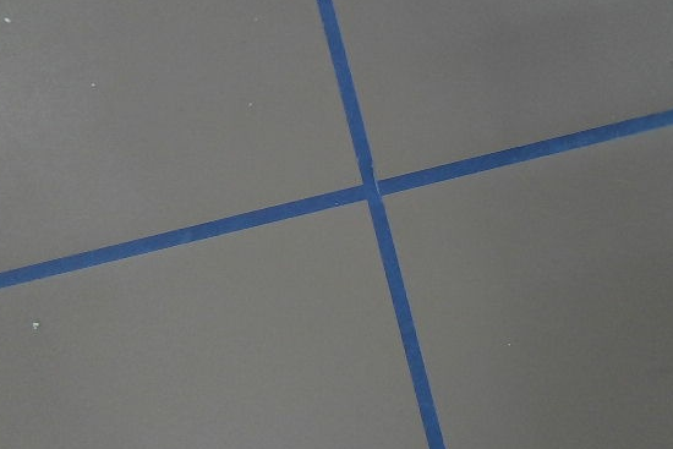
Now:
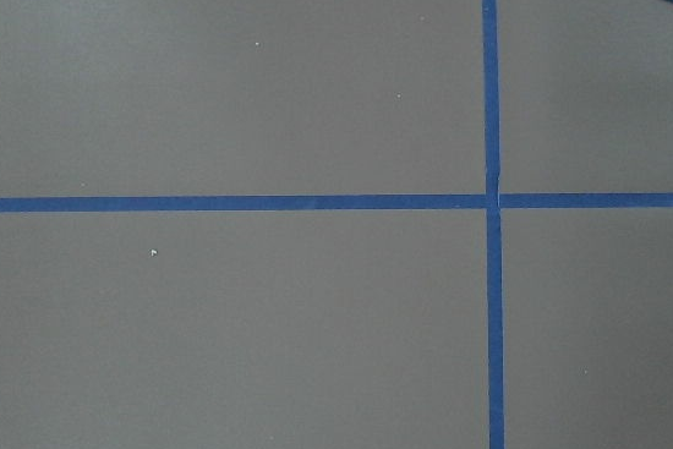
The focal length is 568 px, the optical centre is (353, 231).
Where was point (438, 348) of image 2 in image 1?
[351, 355]
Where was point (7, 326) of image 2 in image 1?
out of view
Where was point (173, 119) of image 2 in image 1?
[24, 182]
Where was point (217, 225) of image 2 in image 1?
[94, 282]
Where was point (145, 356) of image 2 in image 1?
[50, 435]
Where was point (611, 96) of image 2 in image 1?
[468, 53]
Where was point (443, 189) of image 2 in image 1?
[318, 189]
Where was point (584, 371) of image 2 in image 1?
[507, 344]
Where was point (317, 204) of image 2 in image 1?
[192, 236]
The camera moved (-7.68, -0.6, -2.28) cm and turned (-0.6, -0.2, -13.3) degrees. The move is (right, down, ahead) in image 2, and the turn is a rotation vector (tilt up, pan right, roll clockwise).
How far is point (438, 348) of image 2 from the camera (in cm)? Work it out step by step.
Same point in image 1: (351, 355)
Lens distortion: small
Corrected for the turn = (351, 355) rotated by (0.6, 0.2, 13.3) degrees = (325, 345)
Shift in x = 325 - 438 = -113 px
Pixels from centre = 325 - 353 = -28 px
Depth = (focal length × move right - pixels from centre × move ahead) / shift = (568 × (-7.68) - (-28) × (-2.28)) / (-113) = (-4362.24 - 63.84) / (-113) = -4426.08 / (-113) = 39.2 cm
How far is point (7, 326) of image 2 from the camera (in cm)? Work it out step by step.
Same point in image 1: out of view, so can't triangulate
Depth ≈ 40.0 cm
